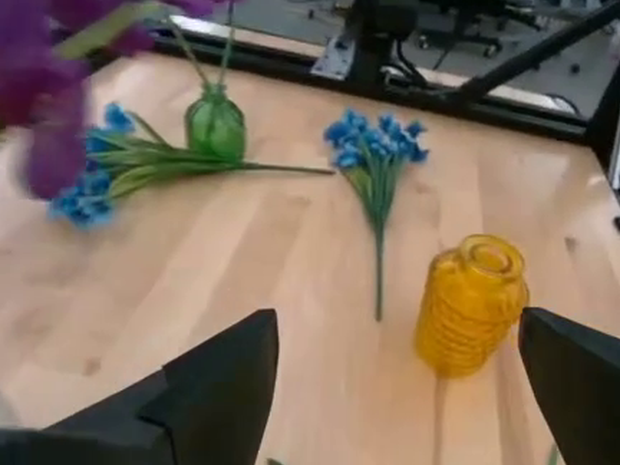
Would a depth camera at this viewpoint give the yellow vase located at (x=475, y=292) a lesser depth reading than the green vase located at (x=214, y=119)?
yes
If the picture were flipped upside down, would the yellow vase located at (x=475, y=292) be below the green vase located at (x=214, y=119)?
no
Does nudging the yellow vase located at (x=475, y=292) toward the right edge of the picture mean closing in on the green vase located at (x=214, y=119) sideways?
no
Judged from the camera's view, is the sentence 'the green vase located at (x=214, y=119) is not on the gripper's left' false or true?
false
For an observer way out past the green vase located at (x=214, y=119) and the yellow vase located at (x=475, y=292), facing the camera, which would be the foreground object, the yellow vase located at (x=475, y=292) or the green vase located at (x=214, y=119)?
the green vase
